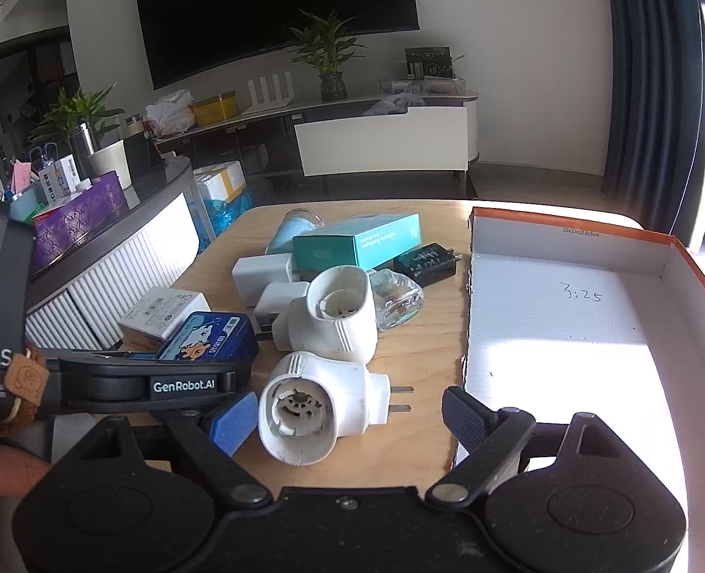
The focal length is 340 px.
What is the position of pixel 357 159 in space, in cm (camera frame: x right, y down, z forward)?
(1.9, -44.2, 115.0)

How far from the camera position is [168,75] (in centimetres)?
140.5

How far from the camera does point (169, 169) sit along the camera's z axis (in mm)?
636

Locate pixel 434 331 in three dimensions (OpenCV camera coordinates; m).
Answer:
(0.061, 0.033, 0.252)

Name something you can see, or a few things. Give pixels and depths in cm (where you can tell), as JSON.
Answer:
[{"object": "clear bottle", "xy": [396, 299]}, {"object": "black charger", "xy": [426, 264], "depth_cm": 29.1}, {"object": "wooden table", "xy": [421, 356], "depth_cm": 23.3}, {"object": "orange-rimmed white box", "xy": [574, 310], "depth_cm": 25.3}, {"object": "white plug-in adapter", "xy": [319, 405], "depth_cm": 16.4}]

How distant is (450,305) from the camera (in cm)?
27.6

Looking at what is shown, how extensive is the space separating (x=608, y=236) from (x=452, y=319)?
0.177 m

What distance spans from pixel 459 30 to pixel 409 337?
1.477 m

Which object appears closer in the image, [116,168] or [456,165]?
[116,168]

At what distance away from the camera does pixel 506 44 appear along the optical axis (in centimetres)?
108.8

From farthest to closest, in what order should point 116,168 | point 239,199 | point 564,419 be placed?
1. point 239,199
2. point 116,168
3. point 564,419

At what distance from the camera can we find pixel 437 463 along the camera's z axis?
16.8 cm

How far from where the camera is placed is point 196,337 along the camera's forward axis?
219mm

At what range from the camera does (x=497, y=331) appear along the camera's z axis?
0.243 m

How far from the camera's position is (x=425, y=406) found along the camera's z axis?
199 mm

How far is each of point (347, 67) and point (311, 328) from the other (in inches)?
59.39

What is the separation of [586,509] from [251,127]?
1528 mm

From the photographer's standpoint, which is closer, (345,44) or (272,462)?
(272,462)
